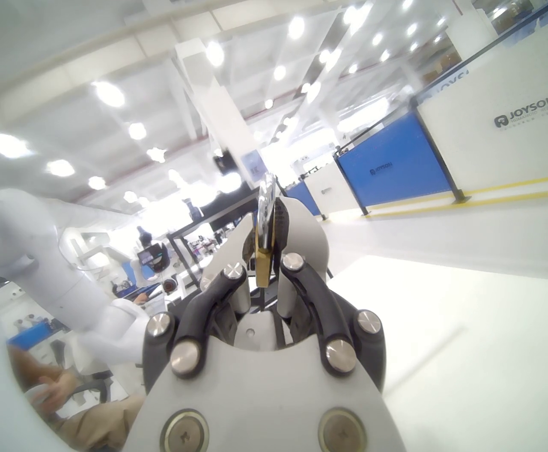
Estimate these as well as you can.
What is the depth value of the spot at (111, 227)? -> 5.59 meters.
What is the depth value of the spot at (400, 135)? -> 2.15 meters.
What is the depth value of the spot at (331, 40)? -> 4.37 meters.
